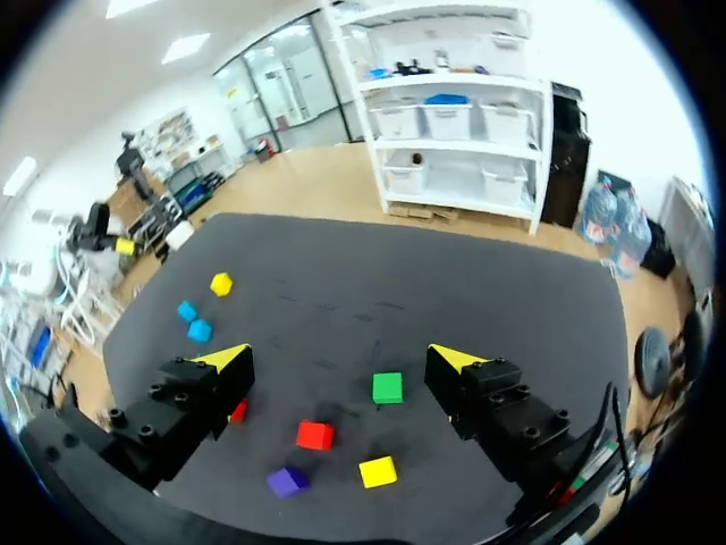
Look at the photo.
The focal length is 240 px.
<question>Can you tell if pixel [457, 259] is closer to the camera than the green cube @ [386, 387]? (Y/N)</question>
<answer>N</answer>
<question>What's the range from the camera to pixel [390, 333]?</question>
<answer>approximately 30.9 cm</answer>
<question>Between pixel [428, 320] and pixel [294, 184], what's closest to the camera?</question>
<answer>pixel [428, 320]</answer>
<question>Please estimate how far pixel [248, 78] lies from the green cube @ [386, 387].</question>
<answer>approximately 448.7 cm</answer>
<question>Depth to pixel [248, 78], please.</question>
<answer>approximately 284.8 cm</answer>
